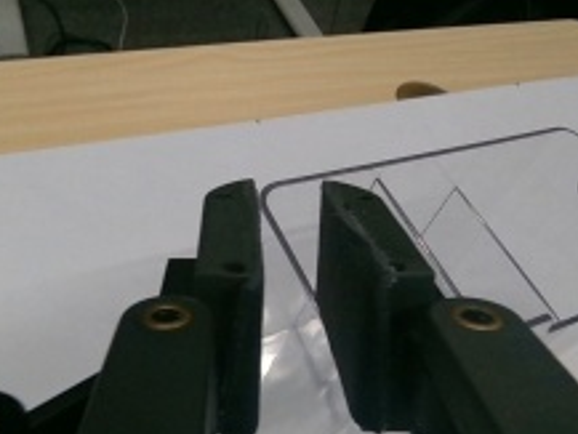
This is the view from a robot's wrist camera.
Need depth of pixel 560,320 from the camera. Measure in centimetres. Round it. The depth is 19 centimetres.
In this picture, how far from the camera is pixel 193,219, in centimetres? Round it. I'd estimate 28 centimetres.
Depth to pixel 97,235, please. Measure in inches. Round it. Roughly 10 inches.
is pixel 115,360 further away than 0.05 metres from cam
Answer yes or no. Yes.
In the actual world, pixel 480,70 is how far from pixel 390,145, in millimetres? Roughly 164 millimetres in a straight line.
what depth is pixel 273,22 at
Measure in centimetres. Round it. Roughly 158 centimetres.
